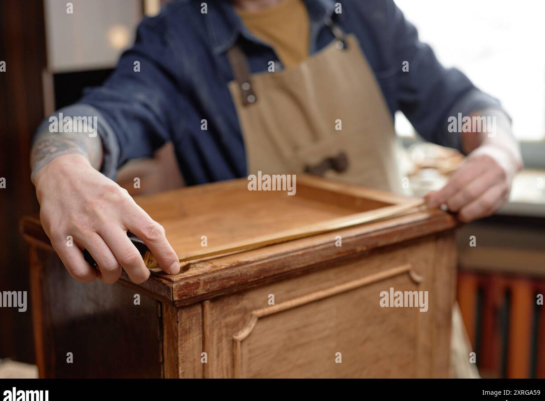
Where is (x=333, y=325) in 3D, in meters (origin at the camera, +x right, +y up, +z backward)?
(0.09, -0.18, -0.85)

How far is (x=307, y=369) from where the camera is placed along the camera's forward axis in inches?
32.5

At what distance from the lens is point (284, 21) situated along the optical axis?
1.40 m

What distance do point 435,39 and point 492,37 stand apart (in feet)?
0.72

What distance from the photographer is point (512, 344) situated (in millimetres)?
2197

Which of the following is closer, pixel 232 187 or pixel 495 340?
pixel 232 187

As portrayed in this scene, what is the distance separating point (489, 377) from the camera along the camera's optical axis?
2.23 m

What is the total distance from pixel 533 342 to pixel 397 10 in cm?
141

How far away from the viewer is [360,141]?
142cm

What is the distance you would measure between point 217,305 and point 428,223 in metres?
0.39

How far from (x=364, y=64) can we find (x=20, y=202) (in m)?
1.00

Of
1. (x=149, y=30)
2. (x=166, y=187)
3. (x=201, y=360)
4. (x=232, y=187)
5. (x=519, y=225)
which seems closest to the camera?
(x=201, y=360)

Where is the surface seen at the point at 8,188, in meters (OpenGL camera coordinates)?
(-0.73, 0.03, -1.65)

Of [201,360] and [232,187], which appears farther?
[232,187]

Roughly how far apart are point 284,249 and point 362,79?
31.1 inches

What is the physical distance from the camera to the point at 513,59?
2.39 meters

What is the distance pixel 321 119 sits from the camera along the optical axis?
139 cm

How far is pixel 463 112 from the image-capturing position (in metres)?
1.33

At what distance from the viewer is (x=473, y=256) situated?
2228mm

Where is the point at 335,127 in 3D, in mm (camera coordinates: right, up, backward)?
(148, 170, -1407)

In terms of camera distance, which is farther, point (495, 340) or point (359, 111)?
point (495, 340)

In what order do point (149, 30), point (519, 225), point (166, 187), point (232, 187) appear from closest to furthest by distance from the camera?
point (232, 187), point (149, 30), point (166, 187), point (519, 225)

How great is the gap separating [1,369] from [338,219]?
0.75 metres
